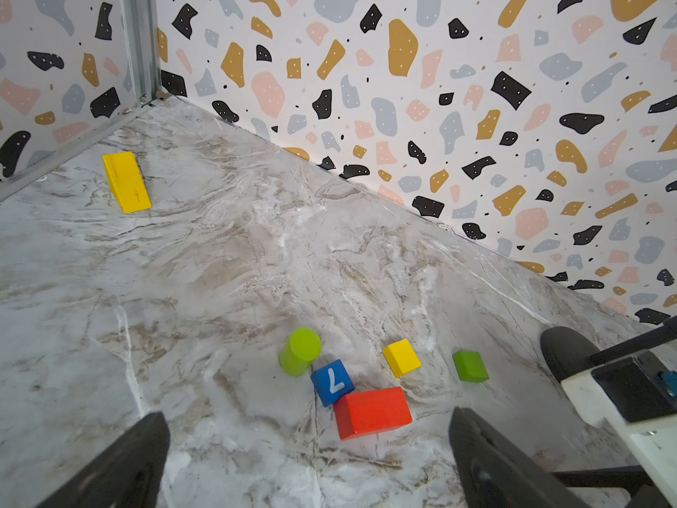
If the red block near (368, 411) were moved to the right, would it end up farther from the gripper? True or false?
true
Would the gripper's fingertips need to travel 10 centimeters or less in a straight line to reach the lime cylinder? True or false?
false
Is the gripper's fingertip position short of the red block near (368, 411) after moving 7 centimeters forward? True or false?
true
